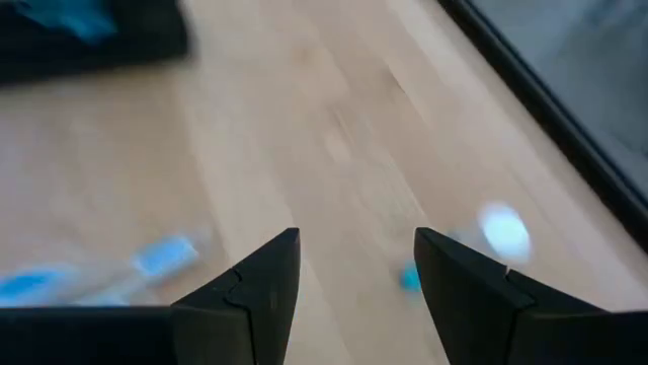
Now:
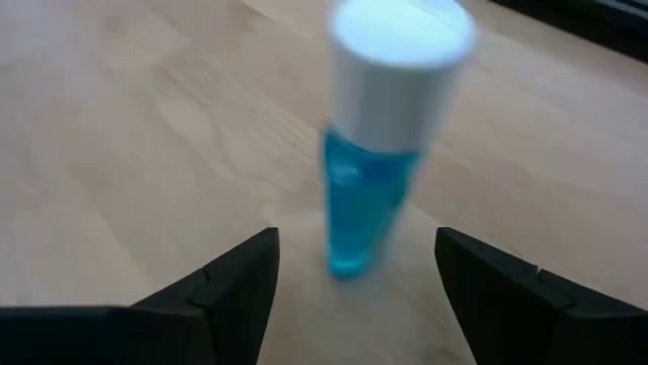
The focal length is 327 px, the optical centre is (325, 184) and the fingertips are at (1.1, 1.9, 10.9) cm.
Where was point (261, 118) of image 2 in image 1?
[386, 173]
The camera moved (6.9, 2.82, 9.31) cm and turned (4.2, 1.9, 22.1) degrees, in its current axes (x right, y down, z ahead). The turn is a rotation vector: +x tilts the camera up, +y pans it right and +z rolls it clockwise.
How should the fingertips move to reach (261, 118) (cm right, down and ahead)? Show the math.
In image 1: (386, 173)
Lens distortion: small
Without the rotation = (386, 173) rotated by (-4.2, -1.9, -22.1) degrees = (371, 176)
Parallax in x = 371 - 261 = 110 px
Pixels from centre = 371 - 325 = 46 px
Depth = (focal length * move right - pixels from centre * move ahead) / parallax = (327 * 6.9 - 46 * 9.31) / 110 = (2256.3 - 428.26) / 110 = 1828.04 / 110 = 16.6 cm
Right of the camera = (x - centre x) * depth / focal length = (261 - 325) * 16.6 / 327 = -3.2 cm
Down from the camera = (y - centre y) * depth / focal length = (118 - 184) * 16.6 / 327 = -3.4 cm
From the fingertips = (right, down, depth) - fingertips = (-3.2, -3.4, 16.6) - (1.1, 1.9, 10.9) = (-4.3, -5.3, 5.7) cm
Would the fingertips close on that exact spot? no
